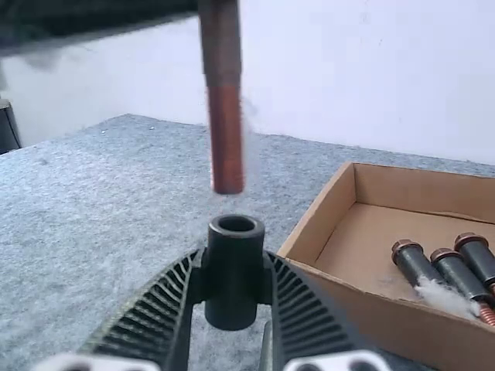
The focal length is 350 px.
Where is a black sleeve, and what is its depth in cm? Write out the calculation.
Location: (234, 267)
Edges: (231, 330), (233, 214)
Span in the image = √((233 - 231)² + (330 - 214)²) = 116 px
Physical span ≈ 3.9 cm
Depth = focal length × physical span / span in the image = 350 × 3.9 / 116 = 11.8 cm
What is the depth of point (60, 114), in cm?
85.2
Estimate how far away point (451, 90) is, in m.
0.372
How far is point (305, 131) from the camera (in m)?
0.491
